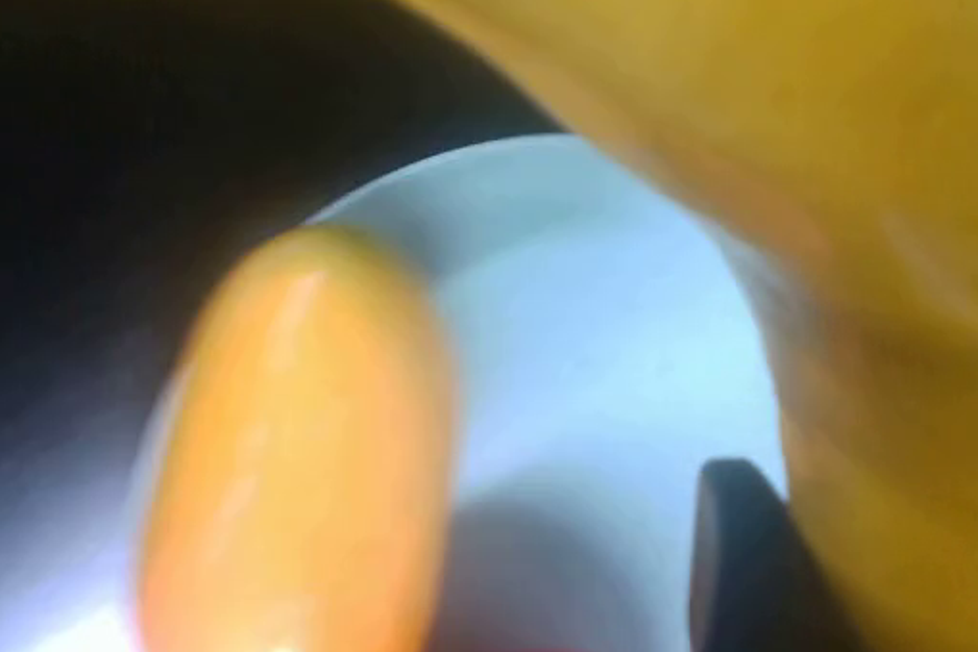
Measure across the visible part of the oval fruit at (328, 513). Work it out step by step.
Real size ≈ 5.7 cm
Opposite edges: (153, 486), (445, 532)
Apparent size = √((445 − 153)² + (532 − 486)²) = 296 px
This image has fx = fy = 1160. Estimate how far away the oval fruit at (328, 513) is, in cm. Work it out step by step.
Distance from the camera = focal length × real size / apparent size = 1160 × 5.7 / 296 = 22.3 cm
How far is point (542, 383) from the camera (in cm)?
26.9
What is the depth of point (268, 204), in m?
0.246
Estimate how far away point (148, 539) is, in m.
0.224
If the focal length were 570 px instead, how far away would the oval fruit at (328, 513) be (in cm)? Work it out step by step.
Distance from the camera = focal length × real size / apparent size = 570 × 5.7 / 296 = 11.0 cm
